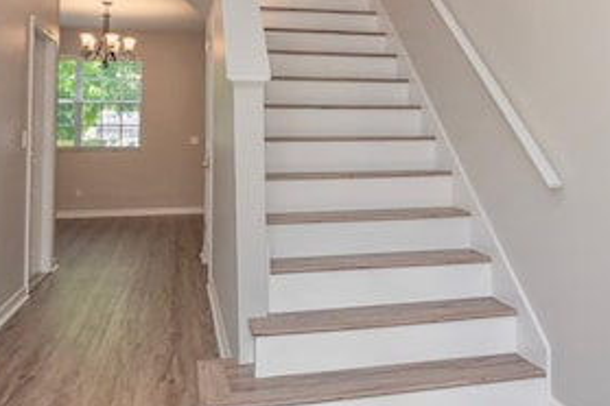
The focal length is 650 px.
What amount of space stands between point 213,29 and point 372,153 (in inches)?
62.0

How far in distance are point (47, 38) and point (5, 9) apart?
1208mm

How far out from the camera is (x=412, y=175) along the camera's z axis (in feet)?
10.5

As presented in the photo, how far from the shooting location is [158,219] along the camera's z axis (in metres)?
9.23

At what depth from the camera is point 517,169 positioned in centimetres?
259

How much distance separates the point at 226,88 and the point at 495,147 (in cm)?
125

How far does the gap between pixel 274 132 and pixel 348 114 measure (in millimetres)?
427

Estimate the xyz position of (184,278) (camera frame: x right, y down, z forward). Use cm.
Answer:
(-93, 56, 538)

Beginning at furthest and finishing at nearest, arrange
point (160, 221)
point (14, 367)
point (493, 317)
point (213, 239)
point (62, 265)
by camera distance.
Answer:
point (160, 221) → point (62, 265) → point (213, 239) → point (14, 367) → point (493, 317)

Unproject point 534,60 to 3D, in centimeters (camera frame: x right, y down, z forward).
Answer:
(88, -55, 238)

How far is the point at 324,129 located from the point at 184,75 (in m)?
6.46

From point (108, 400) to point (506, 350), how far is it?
1632 mm

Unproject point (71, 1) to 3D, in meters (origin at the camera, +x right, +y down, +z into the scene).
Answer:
(-2.63, -2.31, 7.37)

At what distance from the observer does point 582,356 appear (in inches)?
87.2

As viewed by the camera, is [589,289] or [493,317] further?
[493,317]

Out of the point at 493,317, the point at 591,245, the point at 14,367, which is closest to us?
the point at 591,245

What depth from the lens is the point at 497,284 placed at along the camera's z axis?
2.75 meters

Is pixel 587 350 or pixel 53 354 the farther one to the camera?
pixel 53 354

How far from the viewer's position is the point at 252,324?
97.9 inches

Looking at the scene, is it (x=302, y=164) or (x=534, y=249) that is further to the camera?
(x=302, y=164)

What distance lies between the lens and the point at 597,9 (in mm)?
1975

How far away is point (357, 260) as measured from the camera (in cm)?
276

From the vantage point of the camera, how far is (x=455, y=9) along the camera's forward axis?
3124 millimetres
